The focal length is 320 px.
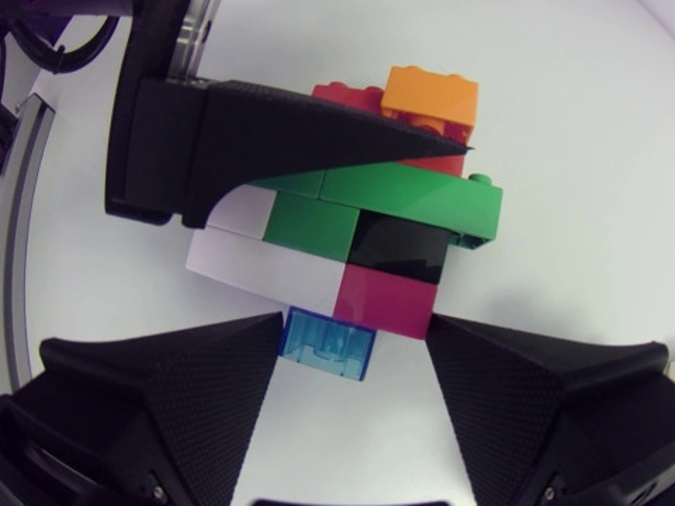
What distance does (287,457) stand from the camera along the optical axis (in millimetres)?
124

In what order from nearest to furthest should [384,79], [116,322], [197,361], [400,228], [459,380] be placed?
[197,361] < [459,380] < [400,228] < [116,322] < [384,79]

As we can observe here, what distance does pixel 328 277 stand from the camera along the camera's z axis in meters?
0.117

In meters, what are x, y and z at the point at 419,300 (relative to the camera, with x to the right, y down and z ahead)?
(0.028, 0.016, 0.105)

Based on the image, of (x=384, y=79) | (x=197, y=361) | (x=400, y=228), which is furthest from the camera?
(x=384, y=79)

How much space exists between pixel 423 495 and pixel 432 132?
0.152 metres

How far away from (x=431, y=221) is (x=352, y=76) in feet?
0.388

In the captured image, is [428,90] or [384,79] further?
[384,79]

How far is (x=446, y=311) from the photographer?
136mm

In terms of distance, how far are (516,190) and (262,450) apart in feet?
0.597

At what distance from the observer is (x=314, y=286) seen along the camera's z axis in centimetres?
11.7

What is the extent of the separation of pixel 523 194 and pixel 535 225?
18mm

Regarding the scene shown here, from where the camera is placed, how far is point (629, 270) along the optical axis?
130mm

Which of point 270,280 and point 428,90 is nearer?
point 428,90

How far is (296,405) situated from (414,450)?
0.186ft

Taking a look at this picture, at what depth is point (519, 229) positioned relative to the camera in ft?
0.467

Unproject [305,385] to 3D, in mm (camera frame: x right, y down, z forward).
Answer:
(-15, 59, 133)

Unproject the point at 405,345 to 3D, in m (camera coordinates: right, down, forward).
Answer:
(0.029, 0.041, 0.134)

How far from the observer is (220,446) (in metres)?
0.073

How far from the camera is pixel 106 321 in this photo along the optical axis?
147mm

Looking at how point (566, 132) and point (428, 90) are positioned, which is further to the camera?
point (566, 132)

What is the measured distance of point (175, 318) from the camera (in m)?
0.145

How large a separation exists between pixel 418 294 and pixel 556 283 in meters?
0.087
